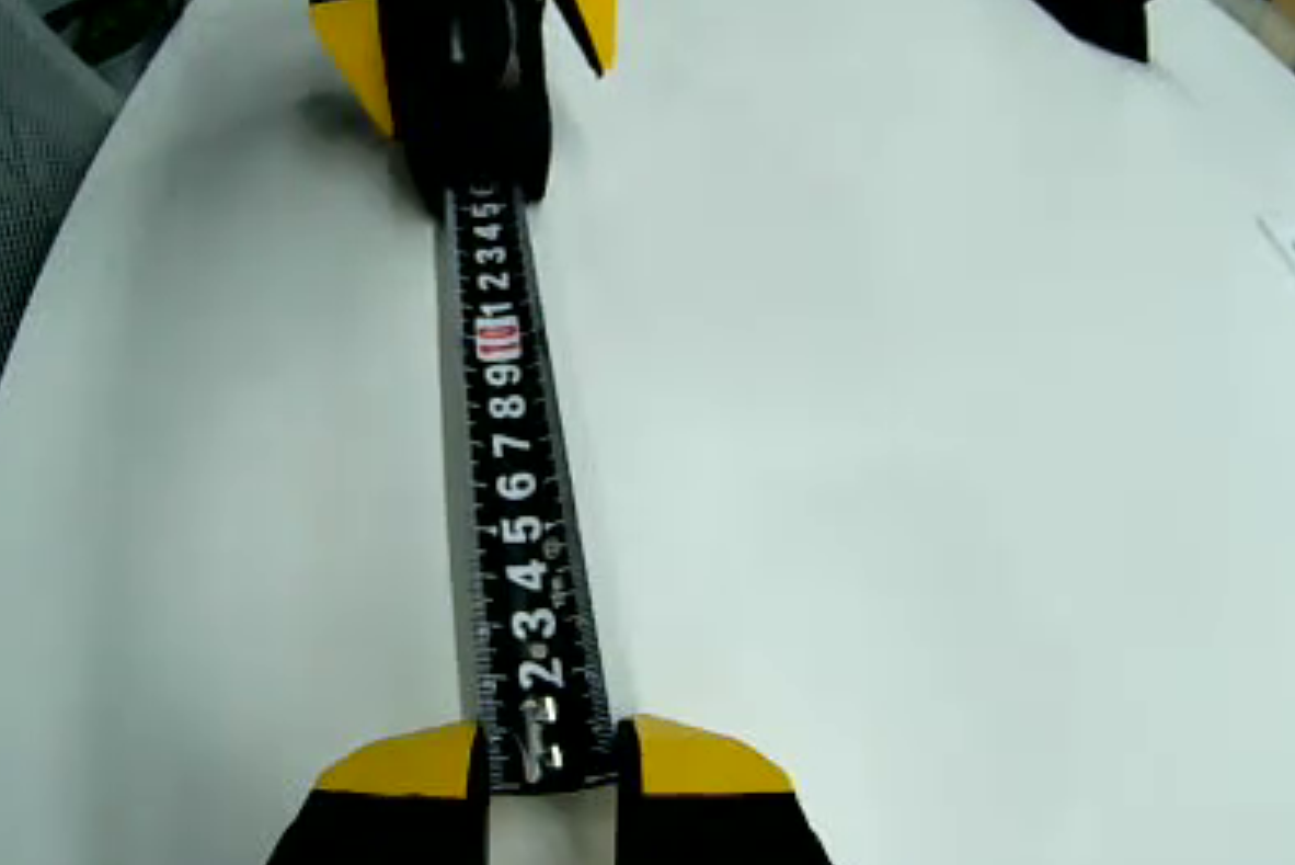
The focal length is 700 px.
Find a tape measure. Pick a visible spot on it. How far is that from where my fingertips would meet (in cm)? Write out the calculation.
Where the fingertips would meet: at (575, 695), depth ≈ 12.5 cm
Tape measure: at (540, 708), depth ≈ 11.7 cm
Ahead = object depth - fingertip depth = 11.7 - 12.5 = -0.8 cm
Right of the fingertips ≈ -0.7 cm
Down from the fingertips ≈ -0.2 cm
Distance = √(ahead² + right² + down²) = √((-0.8)² + (-0.7)² + (-0.2)²) = 1.1 cm
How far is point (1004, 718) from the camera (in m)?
0.118
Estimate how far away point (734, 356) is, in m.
0.177
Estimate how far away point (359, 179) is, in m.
0.227
